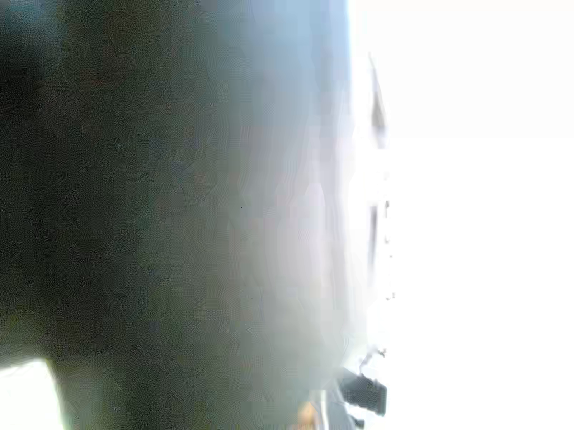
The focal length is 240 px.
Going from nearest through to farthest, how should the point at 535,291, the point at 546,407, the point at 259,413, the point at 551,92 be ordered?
the point at 259,413 < the point at 546,407 < the point at 535,291 < the point at 551,92

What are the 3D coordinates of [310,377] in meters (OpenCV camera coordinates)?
(0.009, 0.058, 0.091)

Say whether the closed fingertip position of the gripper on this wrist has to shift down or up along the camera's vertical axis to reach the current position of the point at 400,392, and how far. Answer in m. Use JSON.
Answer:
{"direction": "down", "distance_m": 0.047}

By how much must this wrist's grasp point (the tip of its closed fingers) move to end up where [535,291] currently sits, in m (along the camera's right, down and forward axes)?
(0.150, -0.011, 0.050)

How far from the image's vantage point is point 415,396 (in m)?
0.140

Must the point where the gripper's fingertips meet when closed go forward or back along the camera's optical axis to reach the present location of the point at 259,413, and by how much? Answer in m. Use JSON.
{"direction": "back", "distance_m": 0.031}

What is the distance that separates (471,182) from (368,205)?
4.06 inches

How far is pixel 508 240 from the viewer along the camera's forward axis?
16.7cm

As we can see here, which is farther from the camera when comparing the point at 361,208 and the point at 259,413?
the point at 361,208

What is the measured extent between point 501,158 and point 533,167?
2.2 centimetres

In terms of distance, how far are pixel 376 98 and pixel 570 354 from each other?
0.591 feet

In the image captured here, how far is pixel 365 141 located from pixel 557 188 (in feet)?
0.476

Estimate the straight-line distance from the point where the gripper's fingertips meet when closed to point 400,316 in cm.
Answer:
10.3

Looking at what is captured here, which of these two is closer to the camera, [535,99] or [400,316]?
[400,316]

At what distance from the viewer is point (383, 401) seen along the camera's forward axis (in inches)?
5.65

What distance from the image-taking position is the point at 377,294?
0.147m

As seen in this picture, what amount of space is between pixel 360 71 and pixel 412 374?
180mm

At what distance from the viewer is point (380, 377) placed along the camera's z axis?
150 millimetres

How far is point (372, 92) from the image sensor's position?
0.174 metres

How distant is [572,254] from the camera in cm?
14.7

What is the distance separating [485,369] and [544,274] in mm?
68

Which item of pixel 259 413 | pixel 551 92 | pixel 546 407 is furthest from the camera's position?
pixel 551 92

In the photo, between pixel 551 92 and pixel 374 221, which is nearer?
pixel 374 221

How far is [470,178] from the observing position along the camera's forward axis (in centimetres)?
20.7

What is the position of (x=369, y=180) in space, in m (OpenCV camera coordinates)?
(0.061, -0.023, 0.179)

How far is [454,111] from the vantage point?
26.3 cm

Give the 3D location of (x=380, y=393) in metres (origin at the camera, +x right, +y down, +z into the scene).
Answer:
(0.058, 0.104, 0.146)
